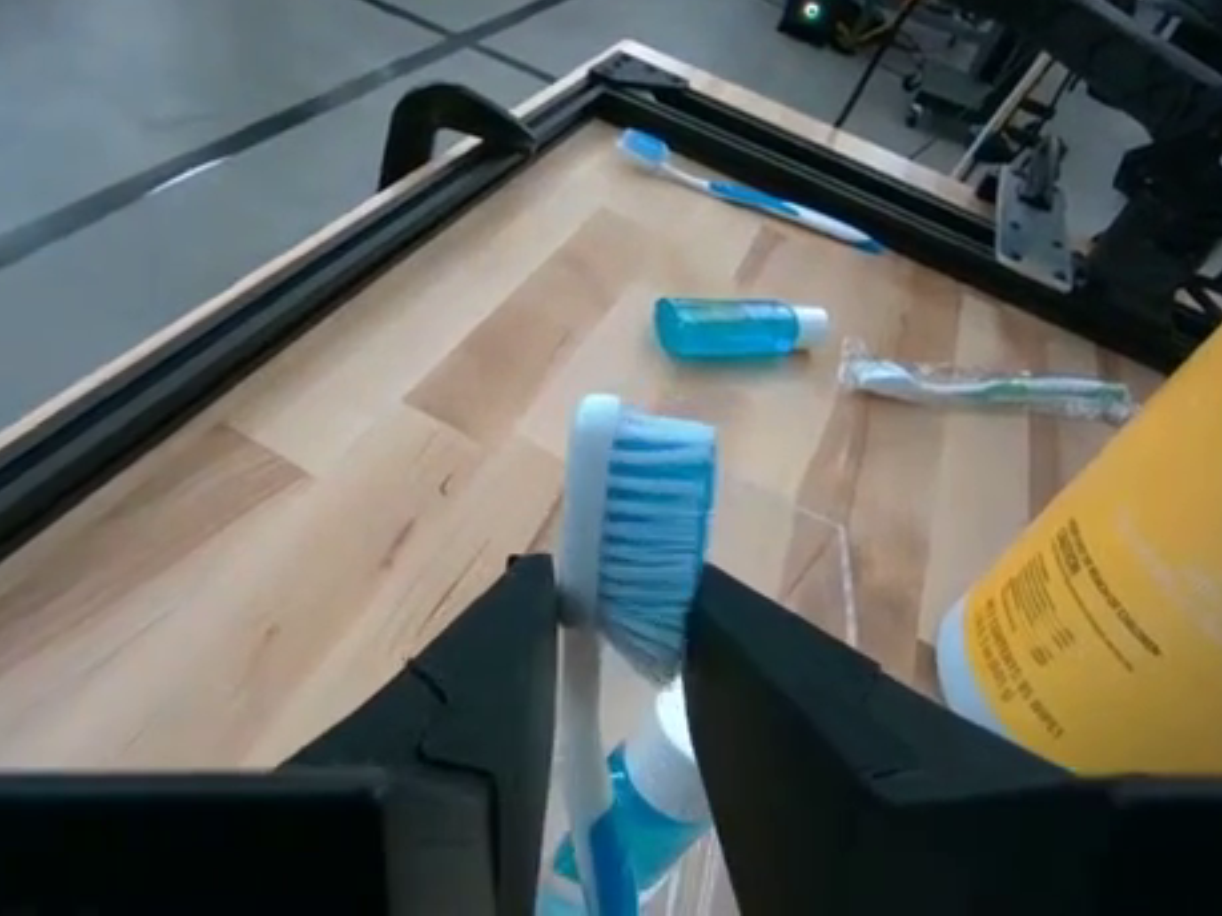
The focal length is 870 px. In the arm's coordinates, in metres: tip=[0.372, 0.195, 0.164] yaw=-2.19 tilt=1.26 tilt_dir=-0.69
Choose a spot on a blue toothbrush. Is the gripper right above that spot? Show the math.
Blue toothbrush: pixel (645, 523)
Going straight down, the gripper lands at: (619, 595)
Error right in the image ~ -0.001 m
Error up in the image ~ 0.001 m
Image right, in the arm's axes = (cos(yaw), sin(yaw)) = (cos(-2.19), sin(-2.19)) = (-0.580, -0.814)
Image up, in the arm's axes = (-sin(yaw), cos(yaw)) = (0.814, -0.580)
Move = error right * image right + error up * image up = -0.001 * (-0.580, -0.814) + 0.001 * (0.814, -0.580) = (0.001, 0.000) m
Goal = tip + move = (0.372, 0.195) + (0.001, 0.000) = (0.373, 0.195) m
Distance to move = sqrt(0.001**2 + 0.000**2) = 0.001 m
Lined up (within 0.02 m)? 0.001 < 0.02, so yes
